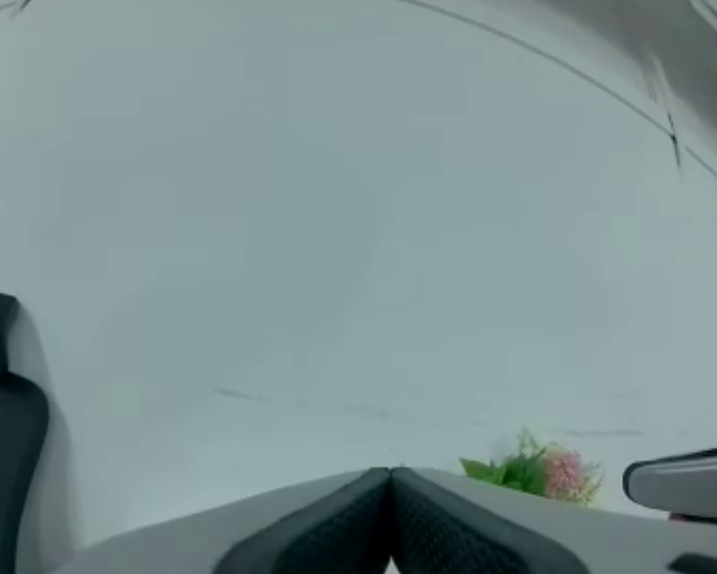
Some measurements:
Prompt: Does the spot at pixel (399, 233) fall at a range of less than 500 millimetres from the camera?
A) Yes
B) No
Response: B) No

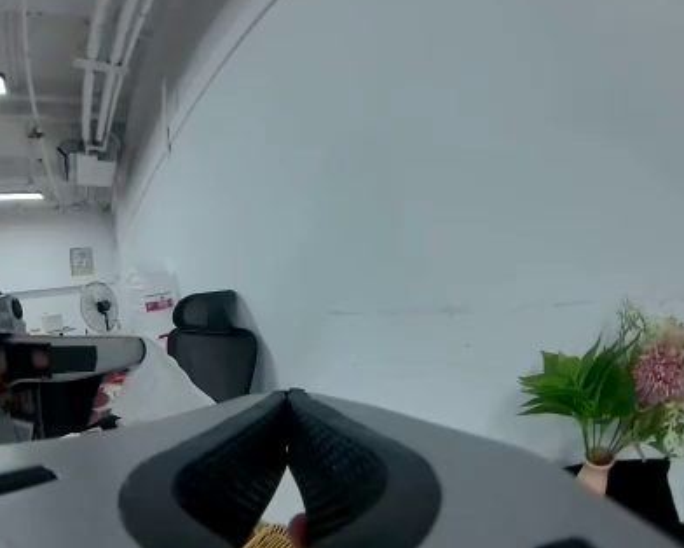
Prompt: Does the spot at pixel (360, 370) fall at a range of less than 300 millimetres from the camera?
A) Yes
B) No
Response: B) No

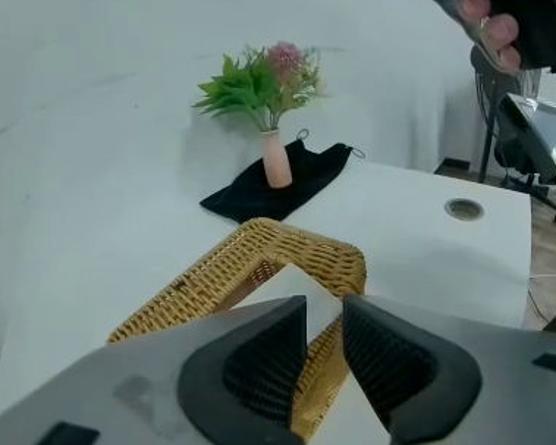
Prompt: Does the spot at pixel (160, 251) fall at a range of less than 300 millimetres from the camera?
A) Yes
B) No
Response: B) No

